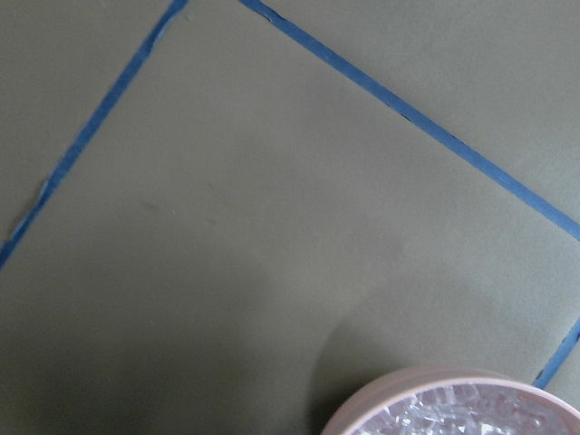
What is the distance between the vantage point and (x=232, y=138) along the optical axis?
321 millimetres

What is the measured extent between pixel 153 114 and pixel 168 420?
0.782ft

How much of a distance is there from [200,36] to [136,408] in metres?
0.292

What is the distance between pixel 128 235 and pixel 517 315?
31.2 centimetres

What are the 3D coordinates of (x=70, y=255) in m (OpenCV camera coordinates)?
(-0.170, 0.030, 0.322)

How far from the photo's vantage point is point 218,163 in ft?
1.054

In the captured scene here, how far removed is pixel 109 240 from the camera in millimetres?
322

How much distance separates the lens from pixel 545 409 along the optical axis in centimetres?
26.9

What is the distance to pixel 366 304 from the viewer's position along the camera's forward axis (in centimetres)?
33.0

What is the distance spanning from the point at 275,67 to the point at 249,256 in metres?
0.146

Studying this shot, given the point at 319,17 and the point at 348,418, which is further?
the point at 319,17

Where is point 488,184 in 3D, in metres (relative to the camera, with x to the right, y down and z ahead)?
(0.154, -0.025, 0.328)

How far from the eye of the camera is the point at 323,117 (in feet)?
1.055

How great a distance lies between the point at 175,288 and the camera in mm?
325

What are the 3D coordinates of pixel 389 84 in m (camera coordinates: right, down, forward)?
(0.075, -0.101, 0.322)

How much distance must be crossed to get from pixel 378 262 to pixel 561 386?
0.592 feet

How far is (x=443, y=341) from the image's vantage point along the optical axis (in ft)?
1.089

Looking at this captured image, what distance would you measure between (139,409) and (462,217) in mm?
295

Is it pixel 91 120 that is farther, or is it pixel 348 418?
pixel 91 120

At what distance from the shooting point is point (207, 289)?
0.326 meters
